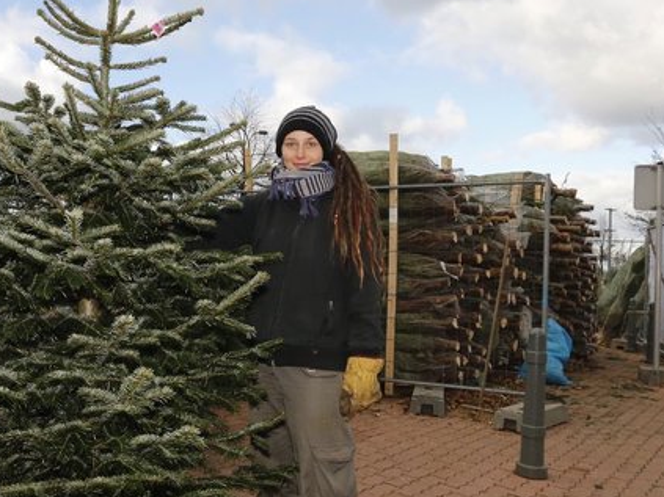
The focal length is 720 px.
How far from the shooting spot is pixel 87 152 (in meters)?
2.36

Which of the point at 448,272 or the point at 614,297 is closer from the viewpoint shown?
the point at 448,272

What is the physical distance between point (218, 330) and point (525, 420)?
12.8 ft

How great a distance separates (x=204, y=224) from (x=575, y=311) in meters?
12.0

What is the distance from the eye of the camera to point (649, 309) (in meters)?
12.8

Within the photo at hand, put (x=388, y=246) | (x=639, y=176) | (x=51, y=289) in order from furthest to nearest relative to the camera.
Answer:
(x=639, y=176) → (x=388, y=246) → (x=51, y=289)

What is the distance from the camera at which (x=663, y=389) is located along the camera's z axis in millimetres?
10920

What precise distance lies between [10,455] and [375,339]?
141cm

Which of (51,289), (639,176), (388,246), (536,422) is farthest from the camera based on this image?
(639,176)

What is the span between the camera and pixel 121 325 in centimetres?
228

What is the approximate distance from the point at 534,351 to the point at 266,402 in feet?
11.7

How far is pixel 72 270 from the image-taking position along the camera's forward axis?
2205 mm

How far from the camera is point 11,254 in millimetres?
2394

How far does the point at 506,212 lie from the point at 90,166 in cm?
849

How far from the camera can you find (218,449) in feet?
8.20

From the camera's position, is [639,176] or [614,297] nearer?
[639,176]

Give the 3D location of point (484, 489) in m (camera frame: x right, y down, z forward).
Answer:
(1.07, 1.77, 5.43)

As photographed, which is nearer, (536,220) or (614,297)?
(536,220)

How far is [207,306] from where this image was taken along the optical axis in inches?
94.6

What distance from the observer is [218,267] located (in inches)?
98.7

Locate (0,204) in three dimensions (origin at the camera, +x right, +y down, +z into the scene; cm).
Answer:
(-121, -16, 246)

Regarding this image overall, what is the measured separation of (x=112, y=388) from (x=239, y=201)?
0.93 metres

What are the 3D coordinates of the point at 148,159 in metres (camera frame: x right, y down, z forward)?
(-0.67, -0.33, 2.54)
